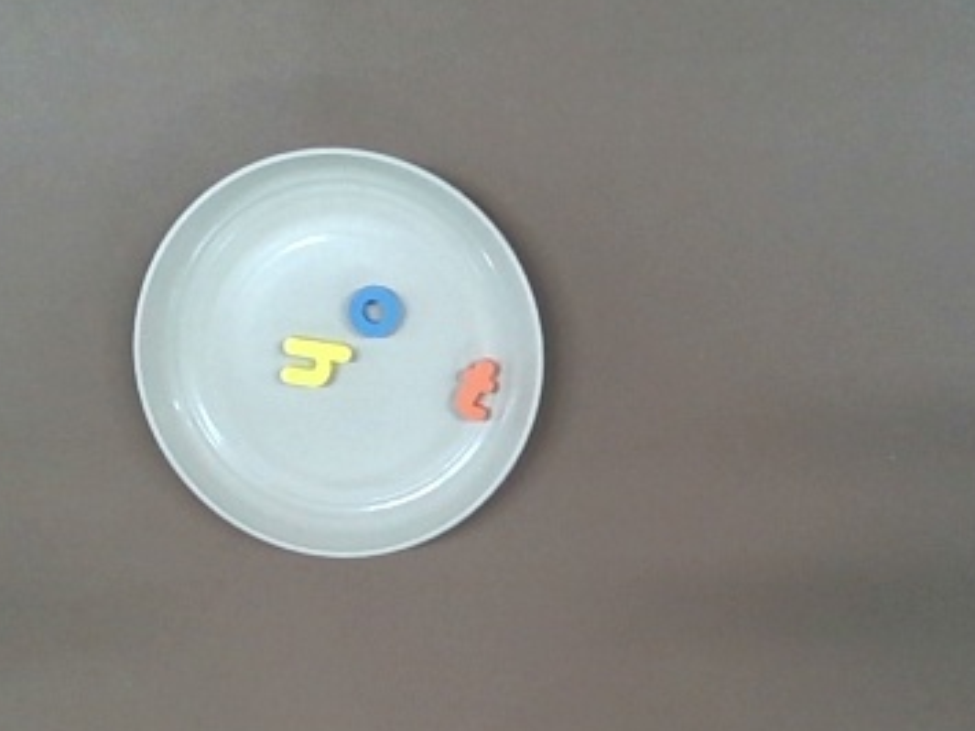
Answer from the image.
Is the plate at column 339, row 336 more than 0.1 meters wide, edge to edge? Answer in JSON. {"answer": true}
